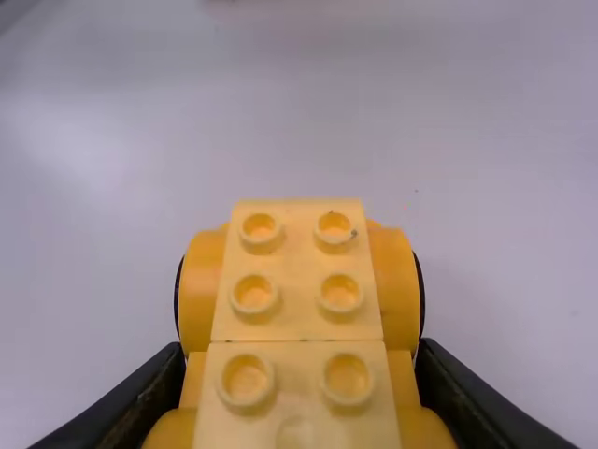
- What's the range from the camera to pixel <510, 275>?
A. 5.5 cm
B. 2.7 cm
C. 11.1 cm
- C
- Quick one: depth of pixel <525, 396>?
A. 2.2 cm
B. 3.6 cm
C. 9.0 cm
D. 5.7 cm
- C
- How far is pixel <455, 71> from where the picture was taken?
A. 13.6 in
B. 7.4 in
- B
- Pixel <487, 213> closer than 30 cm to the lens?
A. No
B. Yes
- B
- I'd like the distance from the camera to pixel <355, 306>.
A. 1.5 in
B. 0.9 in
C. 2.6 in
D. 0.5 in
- C
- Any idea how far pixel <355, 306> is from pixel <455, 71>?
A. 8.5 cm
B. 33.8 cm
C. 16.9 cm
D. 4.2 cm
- C
